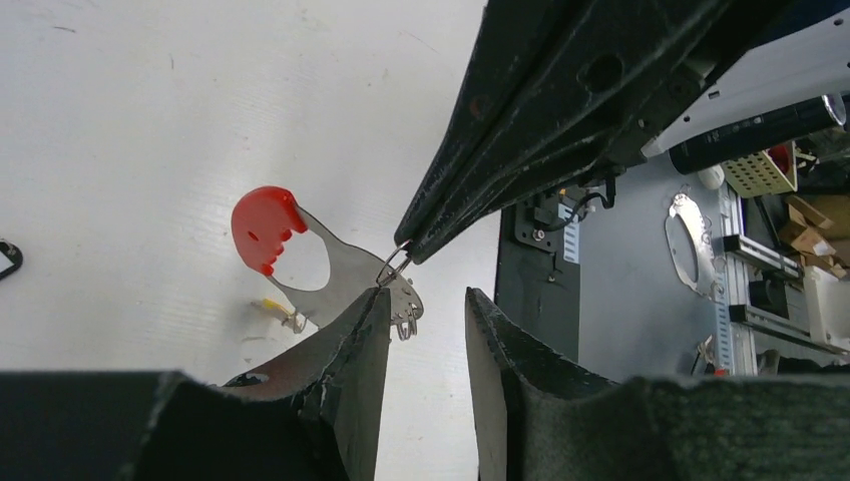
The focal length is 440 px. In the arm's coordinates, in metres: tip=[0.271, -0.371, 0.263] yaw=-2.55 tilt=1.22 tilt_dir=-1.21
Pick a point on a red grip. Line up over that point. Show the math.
Red grip: at (267, 219)
Where the gripper would land: (272, 338)
Error right in the image ≈ -0.044 m
Error up in the image ≈ 0.039 m
Image right, in the arm's axes = (cos(yaw), sin(yaw)) = (cos(-2.55), sin(-2.55)) = (-0.830, -0.558)
Image up, in the arm's axes = (-sin(yaw), cos(yaw)) = (0.558, -0.830)
Move = error right × image right + error up × image up = -0.044 × (-0.830, -0.558) + 0.039 × (0.558, -0.830) = (0.058, -0.008) m
Target = tip + move = (0.271, -0.371) + (0.058, -0.008) = (0.329, -0.379) m
Length of the move = √(0.058² + (-0.008)²) = 0.059 m
Lined up before moving (within 0.02 m)? 0.059 ≥ 0.02, so no
